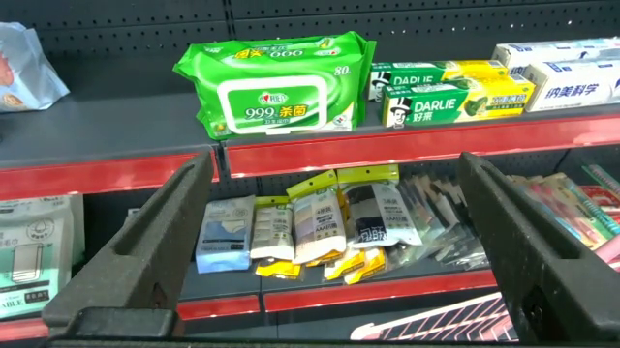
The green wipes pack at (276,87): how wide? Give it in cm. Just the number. 11.2
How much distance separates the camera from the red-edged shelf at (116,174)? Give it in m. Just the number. 0.405
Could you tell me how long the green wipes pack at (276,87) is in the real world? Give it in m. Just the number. 0.199
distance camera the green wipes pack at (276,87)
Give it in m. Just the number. 0.349
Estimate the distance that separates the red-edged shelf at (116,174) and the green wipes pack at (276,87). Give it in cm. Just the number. 23.7
